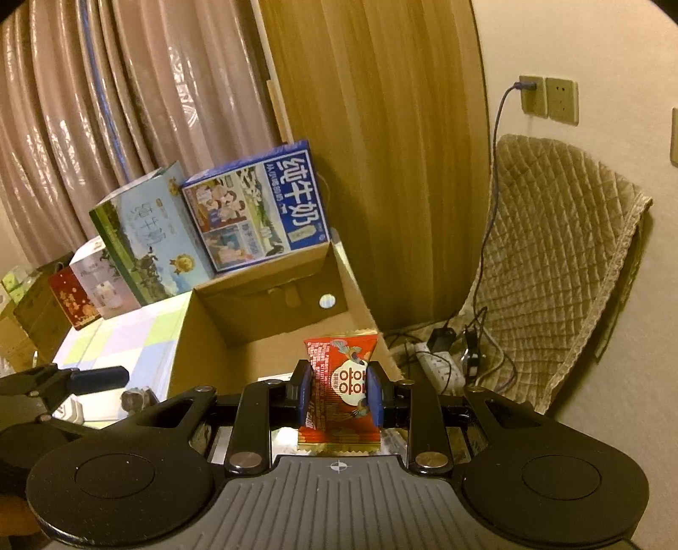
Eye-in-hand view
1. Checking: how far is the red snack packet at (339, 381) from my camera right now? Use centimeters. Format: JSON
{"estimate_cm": 13.9}
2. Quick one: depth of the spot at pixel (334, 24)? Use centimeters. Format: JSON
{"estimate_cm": 50.1}
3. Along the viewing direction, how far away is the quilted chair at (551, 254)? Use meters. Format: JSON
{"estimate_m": 0.541}
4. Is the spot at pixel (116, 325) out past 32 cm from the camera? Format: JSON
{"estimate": true}
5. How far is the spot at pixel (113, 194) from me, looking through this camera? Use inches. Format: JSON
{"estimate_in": 21.6}
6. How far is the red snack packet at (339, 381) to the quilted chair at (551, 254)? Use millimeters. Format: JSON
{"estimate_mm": 603}
